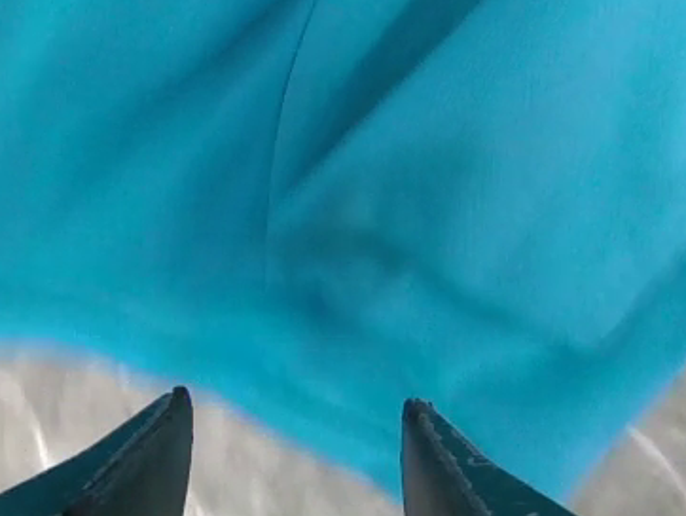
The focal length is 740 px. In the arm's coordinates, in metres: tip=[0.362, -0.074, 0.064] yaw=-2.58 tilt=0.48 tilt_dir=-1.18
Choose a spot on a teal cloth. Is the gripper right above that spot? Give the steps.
Teal cloth: at (321, 147)
Where the gripper would land: (289, 329)
Gap right in the picture ≈ 0.008 m
Gap up in the picture ≈ 0.046 m
Picture right, in the arm's axes = (cos(yaw), sin(yaw)) = (cos(-2.58), sin(-2.58)) = (-0.846, -0.533)
Picture up, in the arm's axes = (-sin(yaw), cos(yaw)) = (0.533, -0.846)
Move = gap right · picture right + gap up · picture up = 0.008 · (-0.846, -0.533) + 0.046 · (0.533, -0.846) = (0.018, -0.043) m
New position = tip + move = (0.362, -0.074) + (0.018, -0.043) = (0.380, -0.117) m
Length of the move = √(0.018² + (-0.043)²) = 0.047 m
Lined up (within 0.02 m)? 0.047 ≥ 0.02, so no
